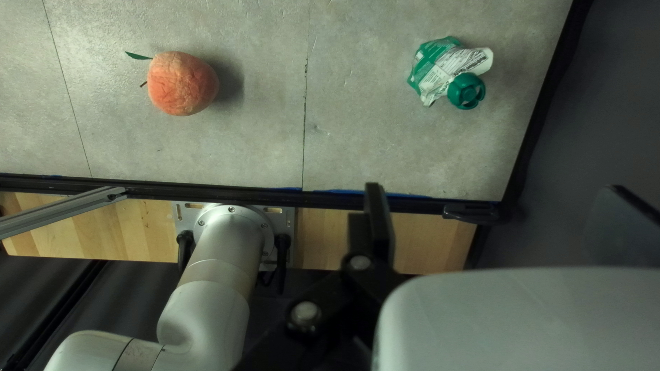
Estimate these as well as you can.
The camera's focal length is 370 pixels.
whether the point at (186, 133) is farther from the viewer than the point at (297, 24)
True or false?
True.

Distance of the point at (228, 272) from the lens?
The point at (228, 272) sits about 447 mm away.

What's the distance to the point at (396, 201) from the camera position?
It's roughly 552 mm from the lens.

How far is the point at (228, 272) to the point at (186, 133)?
Roughly 201 mm in a straight line.

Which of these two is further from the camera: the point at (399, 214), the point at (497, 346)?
The farther one is the point at (399, 214).

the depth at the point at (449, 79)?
Estimated at 342 mm.

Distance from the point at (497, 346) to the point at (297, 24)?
Roughly 438 mm in a straight line.

